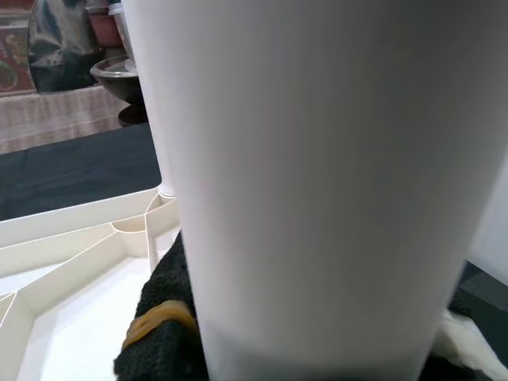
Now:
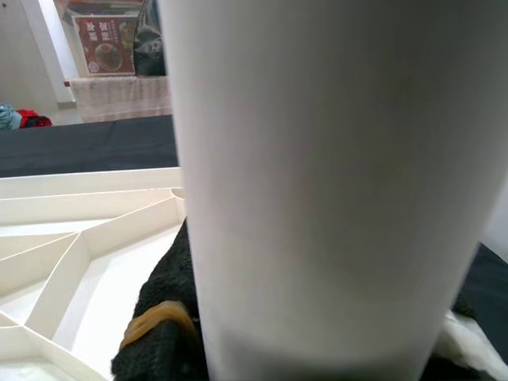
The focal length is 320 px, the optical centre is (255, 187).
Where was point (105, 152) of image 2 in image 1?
[21, 189]
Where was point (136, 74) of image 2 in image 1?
[37, 91]
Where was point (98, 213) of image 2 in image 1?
[32, 262]
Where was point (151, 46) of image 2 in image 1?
[50, 59]
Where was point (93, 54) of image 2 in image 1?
out of view
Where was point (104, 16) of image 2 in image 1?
out of view
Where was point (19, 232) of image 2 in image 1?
out of view
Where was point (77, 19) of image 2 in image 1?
out of view
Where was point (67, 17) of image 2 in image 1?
out of view
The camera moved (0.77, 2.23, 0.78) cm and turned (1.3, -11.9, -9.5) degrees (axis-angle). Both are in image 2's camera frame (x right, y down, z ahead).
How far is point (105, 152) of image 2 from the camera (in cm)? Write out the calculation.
In image 1: (21, 189)
Lens distortion: small
With the camera's turn undone = (21, 189) rotated by (-1.3, 11.9, 9.5) degrees = (112, 166)
Parallax in y = 166 - 152 = 14 px
Pixels from centre = 166 - 187 = -21 px
Depth = (focal length · move down - pixels from centre · move ahead) / parallax = (320 · 2.23 - (-21) · 0.78) / 14 = (713.6 - (-16.38)) / 14 = 729.98 / 14 = 52.1 cm
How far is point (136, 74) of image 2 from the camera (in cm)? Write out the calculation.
In image 1: (37, 91)
Lens distortion: small
With the camera's turn undone = (37, 91) rotated by (-1.3, 11.9, 9.5) degrees = (140, 82)
Parallax in y = 82 - 74 = 8 px, too small to triangulate
Depth by eye ≈ 97.0 cm
